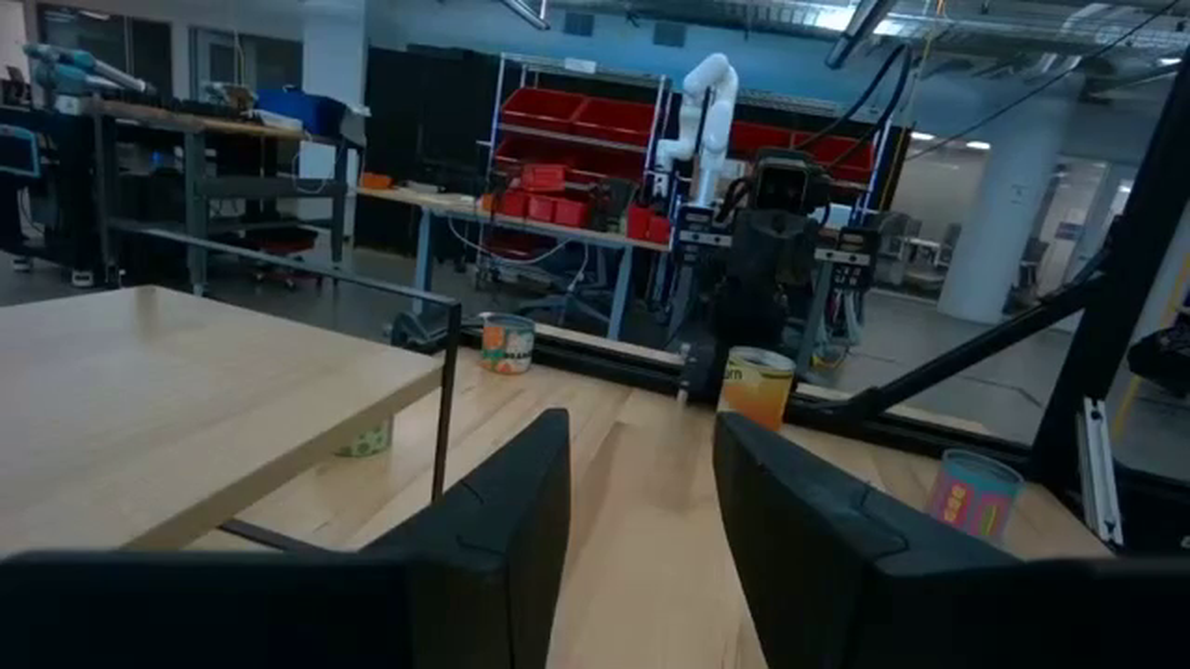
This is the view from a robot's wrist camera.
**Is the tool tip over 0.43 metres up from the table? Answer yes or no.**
no

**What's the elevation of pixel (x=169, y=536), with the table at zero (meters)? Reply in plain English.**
Relative to the table, the height of pixel (x=169, y=536) is 0.147 metres.

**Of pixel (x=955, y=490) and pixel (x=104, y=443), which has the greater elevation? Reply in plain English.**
Of pixel (x=955, y=490) and pixel (x=104, y=443), pixel (x=104, y=443) is higher.

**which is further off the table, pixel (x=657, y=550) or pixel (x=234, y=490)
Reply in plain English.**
Of pixel (x=657, y=550) and pixel (x=234, y=490), pixel (x=234, y=490) is higher.

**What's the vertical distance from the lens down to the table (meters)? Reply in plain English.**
The lens's height over the table is 0.259 metres.

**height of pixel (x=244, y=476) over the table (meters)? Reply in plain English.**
Relative to the table, the height of pixel (x=244, y=476) is 0.151 metres.

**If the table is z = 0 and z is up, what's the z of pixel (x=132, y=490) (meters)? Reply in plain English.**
Pixel (x=132, y=490) is 0.153 metres above the table.

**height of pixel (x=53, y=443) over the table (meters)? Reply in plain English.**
Relative to the table, the height of pixel (x=53, y=443) is 0.153 metres.

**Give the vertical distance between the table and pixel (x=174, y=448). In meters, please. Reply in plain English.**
Relative to the table, the height of pixel (x=174, y=448) is 0.153 metres.

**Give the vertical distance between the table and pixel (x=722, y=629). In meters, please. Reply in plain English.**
Pixel (x=722, y=629) is 0.000 metres above the table.

